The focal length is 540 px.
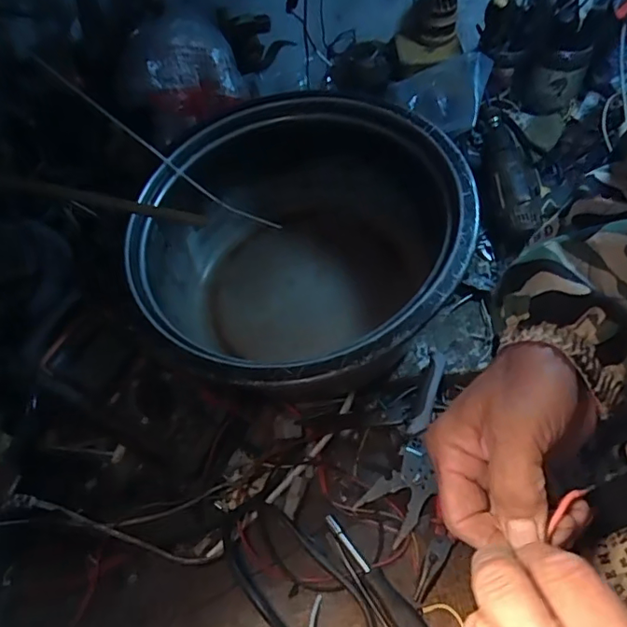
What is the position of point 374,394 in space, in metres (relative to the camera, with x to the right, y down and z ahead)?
(0.069, 0.091, 0.611)

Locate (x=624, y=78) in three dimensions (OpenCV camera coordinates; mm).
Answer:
(464, -350, 808)

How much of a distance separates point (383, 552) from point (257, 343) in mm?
272

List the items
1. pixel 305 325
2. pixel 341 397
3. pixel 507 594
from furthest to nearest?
pixel 305 325 > pixel 341 397 > pixel 507 594

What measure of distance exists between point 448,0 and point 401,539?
732mm

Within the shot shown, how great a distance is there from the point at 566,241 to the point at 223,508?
421mm

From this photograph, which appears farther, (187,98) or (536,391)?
(187,98)

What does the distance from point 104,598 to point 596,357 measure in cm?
48.1

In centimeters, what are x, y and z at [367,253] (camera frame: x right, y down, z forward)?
(6.7, -7.5, 67.7)

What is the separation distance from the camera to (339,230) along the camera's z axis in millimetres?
689

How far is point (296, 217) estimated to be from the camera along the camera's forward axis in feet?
2.33

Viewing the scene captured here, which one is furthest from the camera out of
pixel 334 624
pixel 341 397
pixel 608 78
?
pixel 608 78

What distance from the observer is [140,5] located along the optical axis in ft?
2.61

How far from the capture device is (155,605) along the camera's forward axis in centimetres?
51.2

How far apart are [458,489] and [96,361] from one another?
0.40 metres

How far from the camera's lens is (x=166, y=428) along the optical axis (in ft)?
1.83

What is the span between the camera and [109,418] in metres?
0.54

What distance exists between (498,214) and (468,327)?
0.16 meters

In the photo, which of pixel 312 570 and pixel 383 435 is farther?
pixel 383 435

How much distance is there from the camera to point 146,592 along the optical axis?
0.52 m

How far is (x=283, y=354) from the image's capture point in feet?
2.17

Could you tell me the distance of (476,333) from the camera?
64.0 centimetres

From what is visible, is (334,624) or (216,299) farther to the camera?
(216,299)
